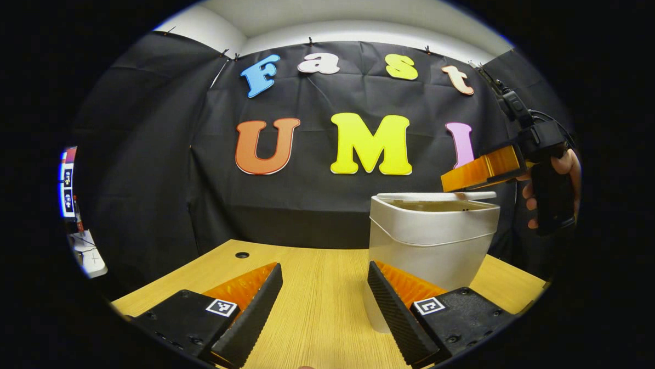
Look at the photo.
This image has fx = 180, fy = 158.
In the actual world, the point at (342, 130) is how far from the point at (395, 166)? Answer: around 264 mm
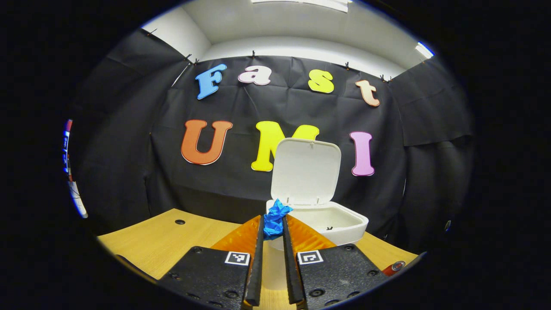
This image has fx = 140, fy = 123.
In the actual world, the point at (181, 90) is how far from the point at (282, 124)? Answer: around 726 mm
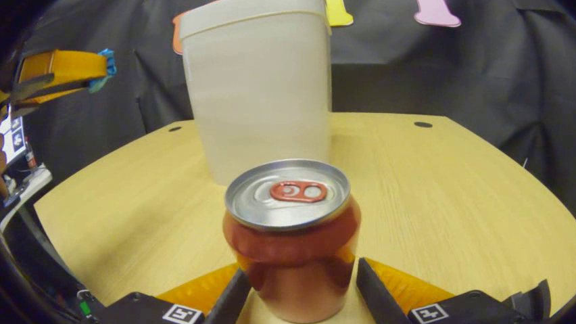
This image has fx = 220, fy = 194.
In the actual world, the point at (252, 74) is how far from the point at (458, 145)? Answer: around 439 mm
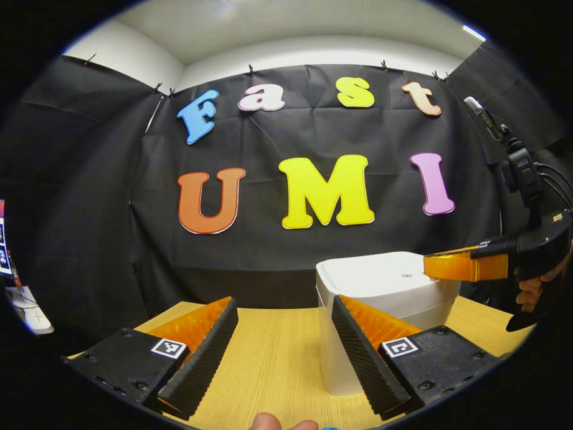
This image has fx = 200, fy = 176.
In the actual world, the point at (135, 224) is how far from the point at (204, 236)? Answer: around 333 mm
